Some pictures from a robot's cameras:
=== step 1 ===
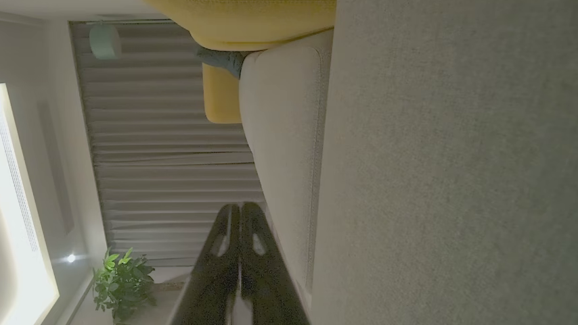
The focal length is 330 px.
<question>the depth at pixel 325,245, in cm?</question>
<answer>40.5 centimeters.</answer>
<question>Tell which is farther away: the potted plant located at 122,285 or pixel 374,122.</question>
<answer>The potted plant located at 122,285.</answer>
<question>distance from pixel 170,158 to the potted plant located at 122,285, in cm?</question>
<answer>151.8 centimeters.</answer>
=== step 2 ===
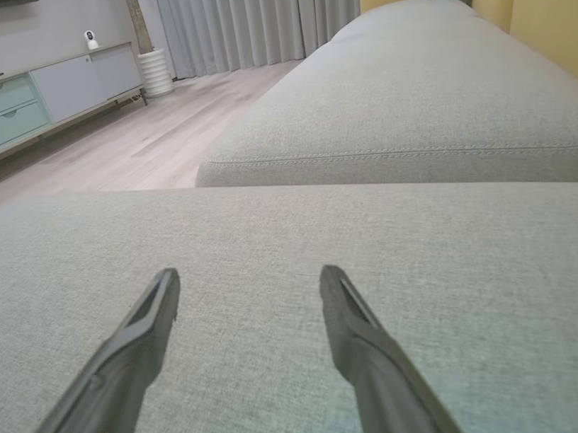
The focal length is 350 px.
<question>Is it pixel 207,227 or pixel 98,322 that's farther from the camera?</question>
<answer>Pixel 207,227.</answer>
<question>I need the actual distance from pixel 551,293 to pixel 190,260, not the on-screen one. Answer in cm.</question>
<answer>18.2 centimeters.</answer>
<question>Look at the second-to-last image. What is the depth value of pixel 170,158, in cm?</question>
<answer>384.4 centimeters.</answer>
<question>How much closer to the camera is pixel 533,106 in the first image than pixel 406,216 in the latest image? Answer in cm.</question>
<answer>9.0 centimeters.</answer>
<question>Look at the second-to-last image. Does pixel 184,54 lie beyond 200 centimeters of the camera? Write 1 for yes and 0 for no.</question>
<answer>1</answer>
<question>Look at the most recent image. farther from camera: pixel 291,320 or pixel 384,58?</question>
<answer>Pixel 384,58.</answer>
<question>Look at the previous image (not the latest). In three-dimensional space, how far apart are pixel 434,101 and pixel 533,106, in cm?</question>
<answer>5.8 centimeters.</answer>
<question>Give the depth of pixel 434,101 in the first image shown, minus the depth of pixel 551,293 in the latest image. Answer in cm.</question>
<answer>4.4 centimeters.</answer>
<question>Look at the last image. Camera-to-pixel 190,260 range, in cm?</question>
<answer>21.6 centimeters.</answer>
